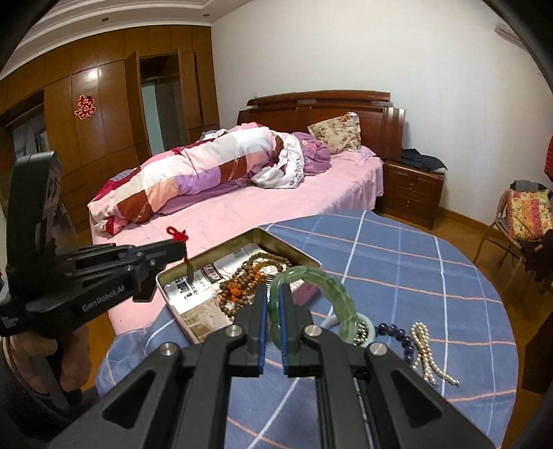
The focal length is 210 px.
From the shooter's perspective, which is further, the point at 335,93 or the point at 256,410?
the point at 335,93

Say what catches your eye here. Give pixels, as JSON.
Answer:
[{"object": "small pendant", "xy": [189, 270]}, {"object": "pearl strand", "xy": [427, 349]}, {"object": "purple bead bracelet", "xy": [397, 333]}, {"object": "green jade bangle", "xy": [332, 292]}]

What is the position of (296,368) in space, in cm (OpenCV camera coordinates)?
(1.0, 4.8, 6.6)

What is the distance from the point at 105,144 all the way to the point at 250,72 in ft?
6.783

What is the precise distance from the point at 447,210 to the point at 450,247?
1.772 m

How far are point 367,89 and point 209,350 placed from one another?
2.232m

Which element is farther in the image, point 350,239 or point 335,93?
point 335,93

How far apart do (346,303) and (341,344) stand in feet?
0.205

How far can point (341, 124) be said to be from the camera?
1565 millimetres

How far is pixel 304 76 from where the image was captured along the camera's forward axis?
181.0 centimetres

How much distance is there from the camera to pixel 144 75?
2.189 metres

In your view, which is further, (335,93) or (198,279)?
(335,93)

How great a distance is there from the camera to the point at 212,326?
0.835 ft

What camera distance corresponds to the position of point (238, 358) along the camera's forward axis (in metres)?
0.068

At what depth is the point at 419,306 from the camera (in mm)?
246

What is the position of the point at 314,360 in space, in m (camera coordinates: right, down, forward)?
(0.017, 0.046, 0.067)

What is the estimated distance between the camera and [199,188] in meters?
0.974

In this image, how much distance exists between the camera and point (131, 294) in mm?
113
